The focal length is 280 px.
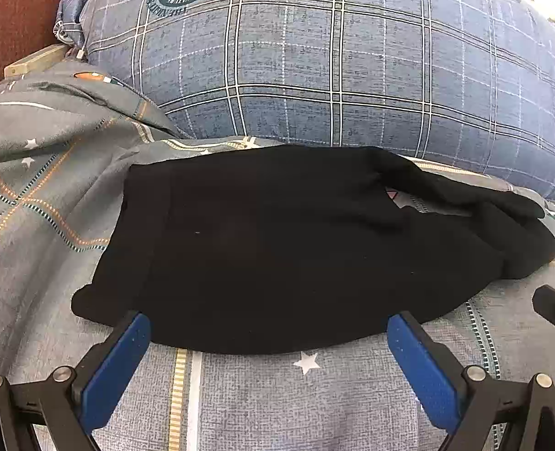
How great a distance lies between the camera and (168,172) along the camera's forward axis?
10.93 inches

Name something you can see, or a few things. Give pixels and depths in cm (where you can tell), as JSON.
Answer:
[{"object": "crumpled sheet", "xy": [18, 142]}, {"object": "blue plaid pillow", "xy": [339, 42], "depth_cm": 34.6}, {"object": "grey patterned bedsheet", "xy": [271, 416], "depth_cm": 13.7}]

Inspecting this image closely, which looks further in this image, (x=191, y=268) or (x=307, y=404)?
(x=191, y=268)

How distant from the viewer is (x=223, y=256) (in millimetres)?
208

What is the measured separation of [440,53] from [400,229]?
346 millimetres

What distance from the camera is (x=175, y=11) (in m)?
0.320

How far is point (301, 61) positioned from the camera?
359 mm

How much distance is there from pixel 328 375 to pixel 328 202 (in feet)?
0.499

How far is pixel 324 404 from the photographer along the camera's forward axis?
14.2 centimetres

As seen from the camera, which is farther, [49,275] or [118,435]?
[49,275]

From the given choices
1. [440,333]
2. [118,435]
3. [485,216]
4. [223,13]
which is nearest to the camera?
[118,435]

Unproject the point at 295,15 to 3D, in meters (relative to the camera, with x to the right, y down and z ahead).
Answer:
(0.028, -0.311, 0.330)

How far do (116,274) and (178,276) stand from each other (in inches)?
2.15

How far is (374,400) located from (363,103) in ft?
1.267

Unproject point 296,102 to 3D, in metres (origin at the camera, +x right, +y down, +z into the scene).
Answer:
(0.028, -0.182, 0.387)

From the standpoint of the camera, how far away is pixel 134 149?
1.058 feet

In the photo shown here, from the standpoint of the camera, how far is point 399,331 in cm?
9.9

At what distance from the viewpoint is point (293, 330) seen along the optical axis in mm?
173
